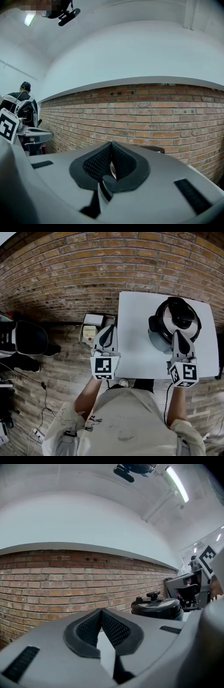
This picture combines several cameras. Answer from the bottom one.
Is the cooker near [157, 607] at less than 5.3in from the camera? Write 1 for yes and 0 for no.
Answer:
0
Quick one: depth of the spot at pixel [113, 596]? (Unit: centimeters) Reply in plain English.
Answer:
Along the camera's viewing axis, the spot at pixel [113, 596] is 57.7cm out.
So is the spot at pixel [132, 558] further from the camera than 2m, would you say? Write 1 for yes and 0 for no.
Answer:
0
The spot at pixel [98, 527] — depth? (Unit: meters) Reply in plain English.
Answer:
The camera sees the spot at pixel [98, 527] at a depth of 0.553m.
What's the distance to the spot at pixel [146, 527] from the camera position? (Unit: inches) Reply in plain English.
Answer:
From the lens, the spot at pixel [146, 527] is about 50.6in away.
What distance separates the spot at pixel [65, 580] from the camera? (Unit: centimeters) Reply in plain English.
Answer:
From the lens, the spot at pixel [65, 580] is about 42.4cm away.
